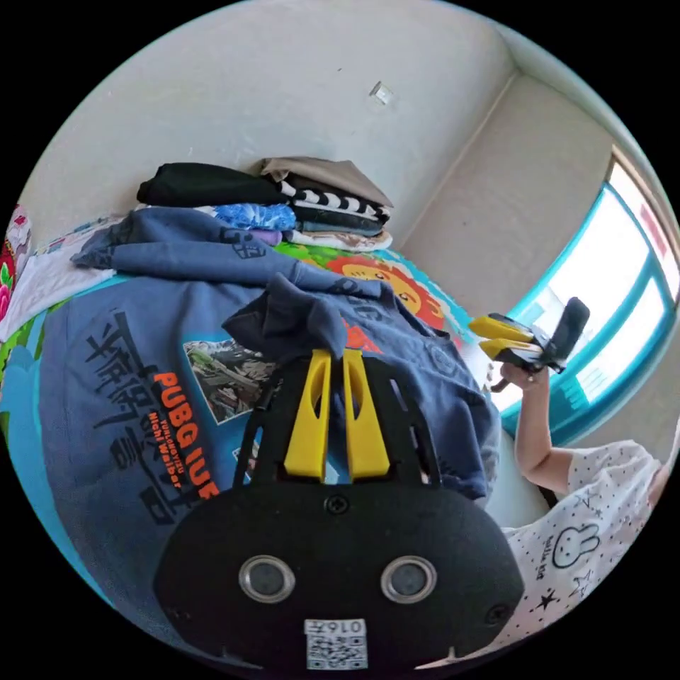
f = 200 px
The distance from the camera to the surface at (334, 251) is 0.74 m.
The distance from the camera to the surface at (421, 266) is 1.92 m.
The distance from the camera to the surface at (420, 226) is 1.78 m.
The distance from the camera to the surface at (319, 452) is 0.07 m.
